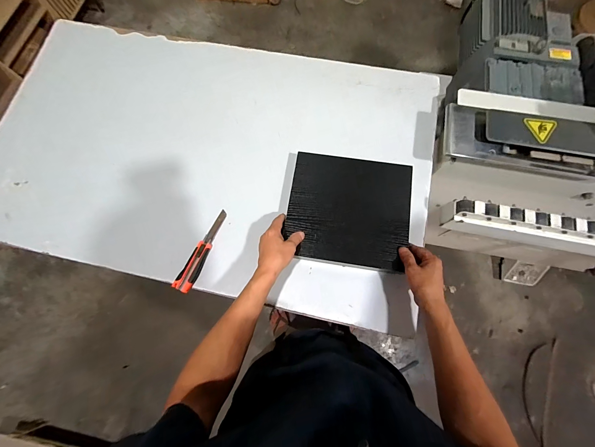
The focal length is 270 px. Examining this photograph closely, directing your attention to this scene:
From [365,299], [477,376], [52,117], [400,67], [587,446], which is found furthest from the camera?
[400,67]

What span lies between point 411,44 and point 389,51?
0.177 metres

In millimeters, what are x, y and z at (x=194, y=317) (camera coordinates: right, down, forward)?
(-576, 523, 1488)

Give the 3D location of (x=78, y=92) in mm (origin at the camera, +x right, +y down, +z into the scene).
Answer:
(-625, -375, 765)

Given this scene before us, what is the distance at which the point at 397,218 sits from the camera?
0.601 meters

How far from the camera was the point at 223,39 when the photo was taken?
81.75 inches

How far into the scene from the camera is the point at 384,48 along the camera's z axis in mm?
2066

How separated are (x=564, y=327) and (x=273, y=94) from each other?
1.960 metres

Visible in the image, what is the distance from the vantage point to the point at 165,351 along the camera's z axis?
57.58 inches

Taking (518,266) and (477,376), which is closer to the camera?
(477,376)

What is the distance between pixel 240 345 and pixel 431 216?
1064 millimetres

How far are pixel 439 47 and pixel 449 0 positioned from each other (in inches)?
17.64

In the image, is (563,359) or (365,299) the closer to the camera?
(365,299)

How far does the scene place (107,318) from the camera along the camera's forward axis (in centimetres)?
154.4

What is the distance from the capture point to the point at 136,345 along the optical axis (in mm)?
1503

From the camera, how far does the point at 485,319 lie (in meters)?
1.481

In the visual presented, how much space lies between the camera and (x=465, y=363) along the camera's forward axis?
1.424 feet

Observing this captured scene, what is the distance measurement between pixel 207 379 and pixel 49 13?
253.9 cm

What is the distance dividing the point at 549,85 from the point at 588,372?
170.5cm

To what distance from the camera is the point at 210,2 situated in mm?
2073

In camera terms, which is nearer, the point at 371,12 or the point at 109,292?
the point at 109,292

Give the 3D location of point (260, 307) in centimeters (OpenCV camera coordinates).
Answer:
(-6.8, 15.5, 49.5)

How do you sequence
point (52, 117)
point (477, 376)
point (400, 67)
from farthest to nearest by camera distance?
point (400, 67) → point (52, 117) → point (477, 376)
